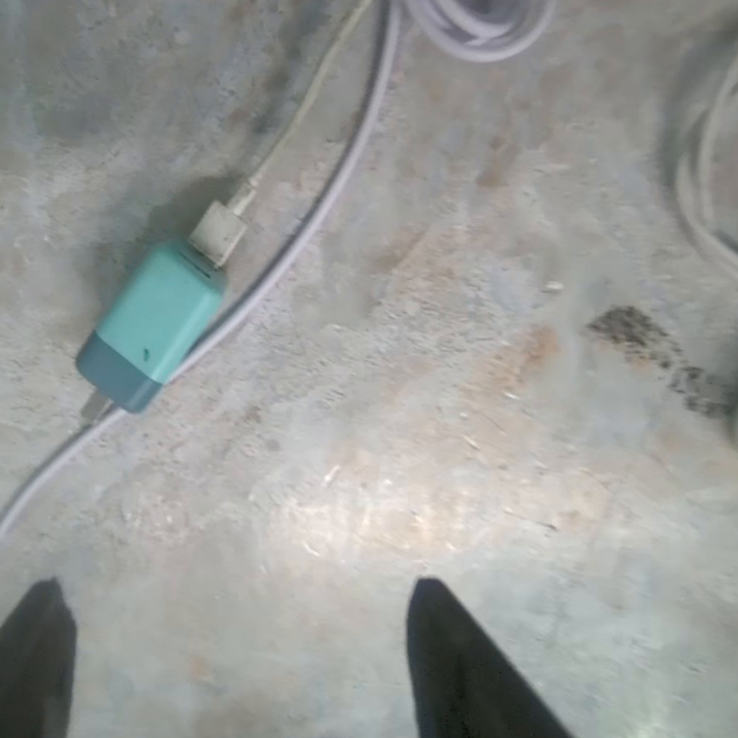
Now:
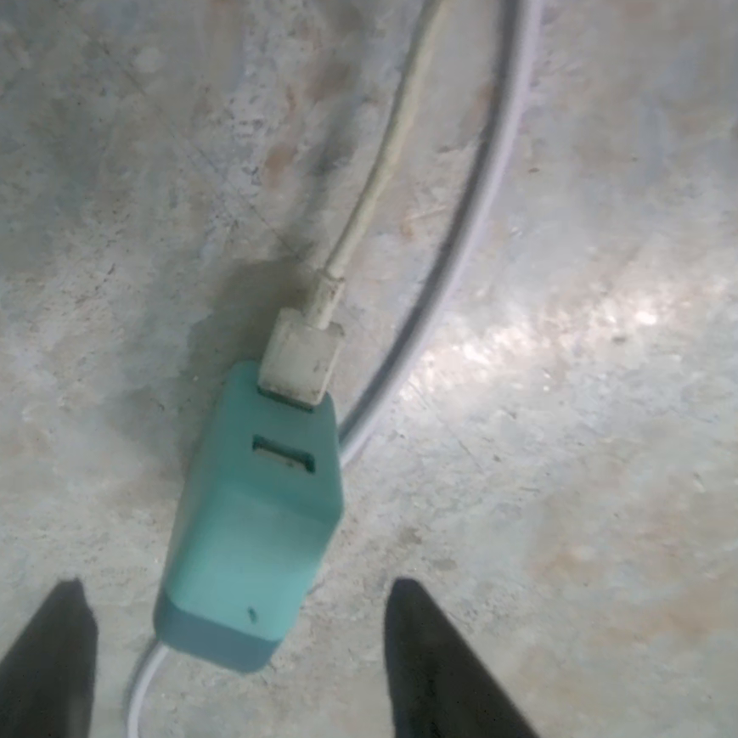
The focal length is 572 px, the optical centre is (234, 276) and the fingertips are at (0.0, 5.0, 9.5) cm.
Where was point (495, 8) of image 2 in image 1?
[366, 73]
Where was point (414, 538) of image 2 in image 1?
[256, 416]
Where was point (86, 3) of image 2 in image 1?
out of view
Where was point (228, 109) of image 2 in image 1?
[217, 79]
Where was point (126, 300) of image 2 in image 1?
[118, 177]
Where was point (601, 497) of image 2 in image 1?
[381, 411]
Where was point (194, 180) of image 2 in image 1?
[186, 113]
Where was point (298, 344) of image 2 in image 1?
[219, 219]
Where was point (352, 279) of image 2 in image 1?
[261, 200]
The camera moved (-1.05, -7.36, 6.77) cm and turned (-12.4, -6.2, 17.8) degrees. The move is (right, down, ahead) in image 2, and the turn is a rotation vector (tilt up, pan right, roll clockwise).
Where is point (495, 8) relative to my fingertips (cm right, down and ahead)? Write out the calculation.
Same point in image 1: (366, 73)
Lens distortion: small
With the camera's turn undone = (366, 73) rotated by (12.4, 6.2, -17.8) degrees = (352, -134)
Parallax in x = 352 − 495 = -143 px
Pixels from centre = 352 − 234 = 118 px
Depth = (focal length × move right − pixels from centre × move ahead) / parallax = (572 × (-1.05) − 118 × 6.77) / (-143) = (-600.6 − 798.86) / (-143) = -1399.46 / (-143) = 9.8 cm
Right of the camera ≈ 4.5 cm
Down from the camera ≈ -4.3 cm
From the fingertips = (right, down, depth) − fingertips = (4.5, -4.3, 9.8) − (0.0, 5.0, 9.5) = (4.5, -9.3, 0.3) cm
Between the fingers? no
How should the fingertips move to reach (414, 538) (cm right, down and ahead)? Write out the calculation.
Same point in image 1: (256, 416)
Lens distortion: small
With the camera's turn undone = (256, 416) rotated by (12.4, 6.2, -17.8) degrees = (339, 270)
Parallax in y = 270 − 538 = -268 px
Pixels from centre = 270 − 276 = -6 px
Depth = (focal length × move down − pixels from centre × move ahead) / parallax = (572 × (-7.36) − (-6) × 6.77) / (-268) = (-4209.92 − (-40.62)) / (-268) = -4169.3 / (-268) = 15.6 cm
Right of the camera ≈ 4.9 cm
Down from the camera ≈ 6.7 cm
From the fingertips = (right, down, depth) − fingertips = (4.9, 6.7, 15.6) − (0.0, 5.0, 9.5) = (4.9, 1.7, 6.1) cm
Between the fingers? no
